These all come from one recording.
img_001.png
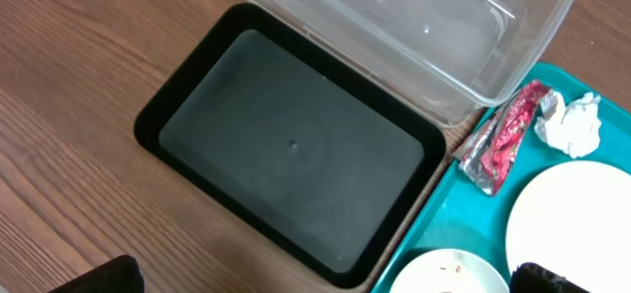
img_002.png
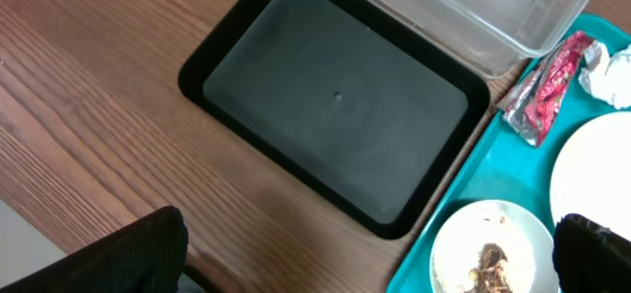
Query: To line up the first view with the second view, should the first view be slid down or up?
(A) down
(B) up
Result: B
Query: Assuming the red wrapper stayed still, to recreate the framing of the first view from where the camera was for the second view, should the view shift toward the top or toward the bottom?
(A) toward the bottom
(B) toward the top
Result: B
